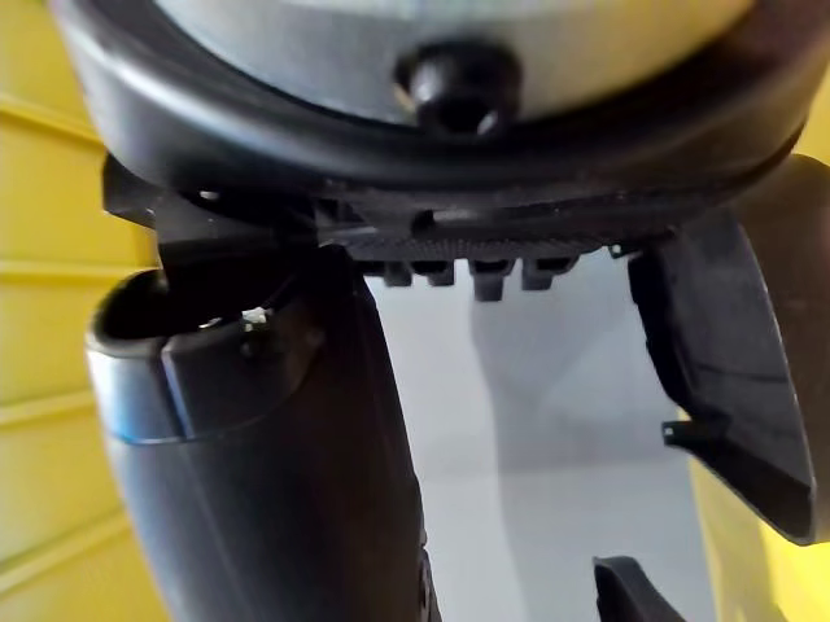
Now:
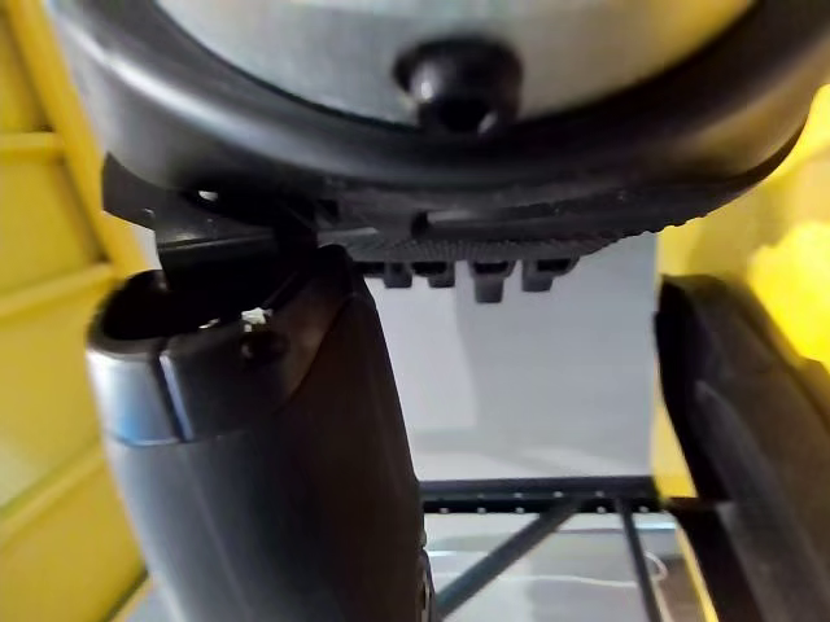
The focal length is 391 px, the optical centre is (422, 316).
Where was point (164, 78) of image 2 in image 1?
moved
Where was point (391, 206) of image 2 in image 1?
on the gripper
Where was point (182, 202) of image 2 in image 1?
on the gripper
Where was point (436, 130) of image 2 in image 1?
on the gripper
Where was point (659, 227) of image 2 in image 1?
on the gripper
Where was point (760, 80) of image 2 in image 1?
on the gripper
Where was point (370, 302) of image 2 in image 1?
on the gripper
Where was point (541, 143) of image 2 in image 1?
on the gripper
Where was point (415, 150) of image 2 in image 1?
on the gripper
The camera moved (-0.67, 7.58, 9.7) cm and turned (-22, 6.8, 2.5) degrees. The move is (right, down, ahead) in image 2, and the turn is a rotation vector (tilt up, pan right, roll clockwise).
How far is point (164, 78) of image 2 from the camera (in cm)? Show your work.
In image 1: it moved, so can't triangulate
Depth ≈ 5.0 cm
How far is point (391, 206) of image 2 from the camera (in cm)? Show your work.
In image 1: it moves with the camera, so can't triangulate
Depth ≈ 6.1 cm
